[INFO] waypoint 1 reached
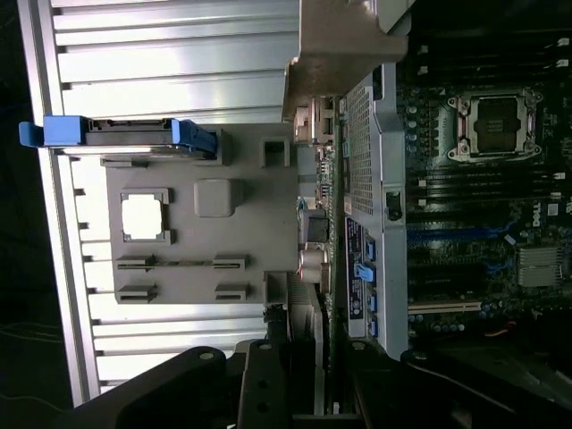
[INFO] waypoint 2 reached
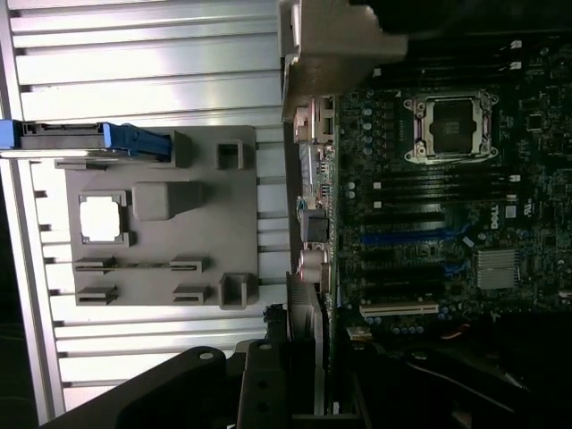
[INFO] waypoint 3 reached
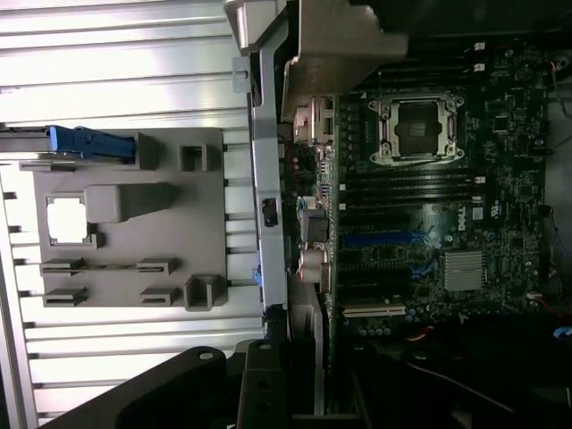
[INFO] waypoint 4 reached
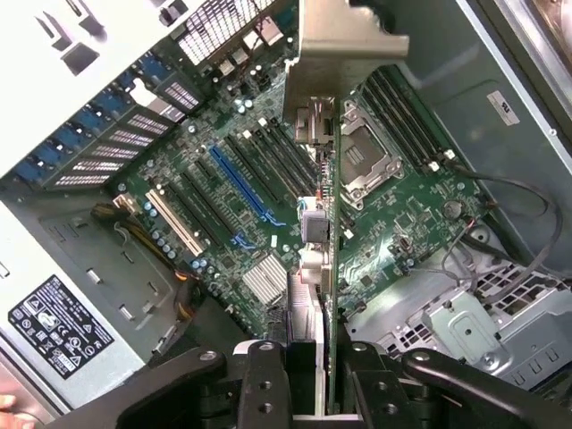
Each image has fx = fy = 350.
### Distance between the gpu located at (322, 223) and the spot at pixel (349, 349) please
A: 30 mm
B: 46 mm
B

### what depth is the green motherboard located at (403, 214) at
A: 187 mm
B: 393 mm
B

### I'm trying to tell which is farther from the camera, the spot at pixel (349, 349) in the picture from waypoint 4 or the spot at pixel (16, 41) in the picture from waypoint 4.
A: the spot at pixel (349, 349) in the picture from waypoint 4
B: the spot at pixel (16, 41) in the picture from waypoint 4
B

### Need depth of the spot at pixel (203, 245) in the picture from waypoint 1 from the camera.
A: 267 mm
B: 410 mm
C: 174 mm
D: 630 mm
B

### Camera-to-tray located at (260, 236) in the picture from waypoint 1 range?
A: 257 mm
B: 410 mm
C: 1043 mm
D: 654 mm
B

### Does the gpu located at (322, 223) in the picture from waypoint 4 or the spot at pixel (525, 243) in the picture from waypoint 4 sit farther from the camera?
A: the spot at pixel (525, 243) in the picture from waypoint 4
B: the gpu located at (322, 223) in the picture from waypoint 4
A

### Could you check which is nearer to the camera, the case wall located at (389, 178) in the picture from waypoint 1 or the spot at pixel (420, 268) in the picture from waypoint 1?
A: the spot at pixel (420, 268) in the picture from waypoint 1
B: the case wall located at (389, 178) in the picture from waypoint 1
B

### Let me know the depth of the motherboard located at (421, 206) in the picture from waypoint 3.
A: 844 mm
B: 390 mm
B

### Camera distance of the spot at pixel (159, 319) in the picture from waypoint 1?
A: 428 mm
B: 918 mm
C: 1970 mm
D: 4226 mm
A

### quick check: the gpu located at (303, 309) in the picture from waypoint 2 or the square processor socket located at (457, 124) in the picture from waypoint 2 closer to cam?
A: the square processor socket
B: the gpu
B

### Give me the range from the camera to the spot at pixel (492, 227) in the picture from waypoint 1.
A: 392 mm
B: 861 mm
A

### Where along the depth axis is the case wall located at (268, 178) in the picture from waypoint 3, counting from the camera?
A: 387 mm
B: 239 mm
B

